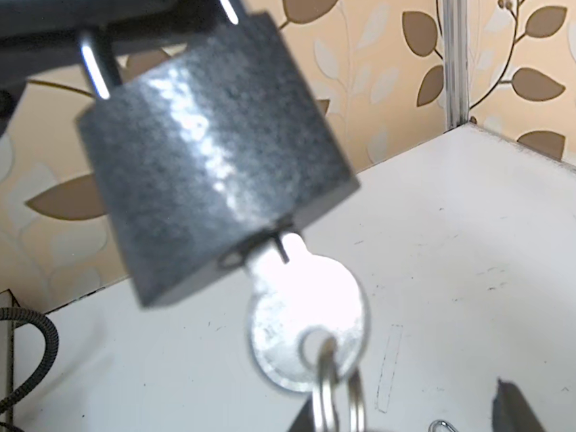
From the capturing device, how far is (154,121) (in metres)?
0.067

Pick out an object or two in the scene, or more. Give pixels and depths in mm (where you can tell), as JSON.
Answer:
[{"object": "silver key", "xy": [308, 317]}, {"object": "split ring", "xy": [337, 408]}, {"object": "padlock", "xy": [207, 162], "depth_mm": 64}]

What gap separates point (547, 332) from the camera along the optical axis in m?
0.417

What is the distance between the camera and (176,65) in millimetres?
67

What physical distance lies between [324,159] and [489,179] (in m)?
0.656

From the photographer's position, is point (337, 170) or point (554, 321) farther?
point (554, 321)

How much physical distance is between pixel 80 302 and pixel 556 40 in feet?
2.346

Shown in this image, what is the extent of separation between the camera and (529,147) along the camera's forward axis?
720 millimetres

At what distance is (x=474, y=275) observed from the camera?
50.0cm

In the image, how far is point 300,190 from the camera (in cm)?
6.2

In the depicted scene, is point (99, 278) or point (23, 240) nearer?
point (23, 240)

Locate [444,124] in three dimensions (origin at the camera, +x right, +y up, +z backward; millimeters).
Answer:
(317, 172, -869)

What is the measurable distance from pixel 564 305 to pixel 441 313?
130 mm

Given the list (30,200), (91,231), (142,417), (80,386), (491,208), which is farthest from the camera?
(91,231)

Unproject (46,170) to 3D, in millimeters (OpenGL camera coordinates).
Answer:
(-272, 58, -639)

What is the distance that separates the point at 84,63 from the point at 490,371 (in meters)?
0.423

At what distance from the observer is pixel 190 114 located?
66mm

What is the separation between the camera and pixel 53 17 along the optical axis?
0.075 metres
